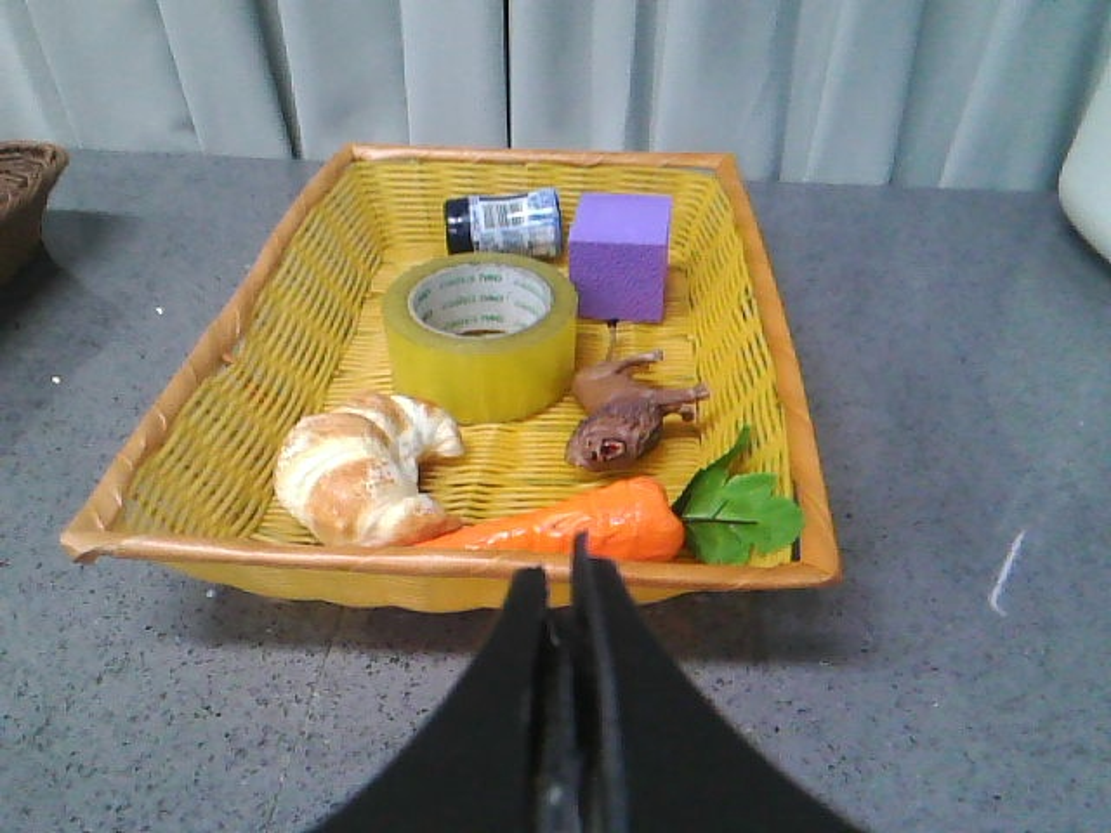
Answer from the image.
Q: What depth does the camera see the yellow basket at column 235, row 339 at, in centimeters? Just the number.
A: 45.3
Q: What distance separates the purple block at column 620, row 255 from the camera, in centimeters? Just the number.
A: 51.7
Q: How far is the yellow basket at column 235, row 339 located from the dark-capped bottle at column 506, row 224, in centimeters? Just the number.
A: 20.1
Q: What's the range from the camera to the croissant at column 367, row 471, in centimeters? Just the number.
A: 37.0
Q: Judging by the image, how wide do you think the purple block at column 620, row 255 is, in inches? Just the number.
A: 2.4
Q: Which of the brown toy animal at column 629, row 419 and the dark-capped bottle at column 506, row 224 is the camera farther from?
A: dark-capped bottle
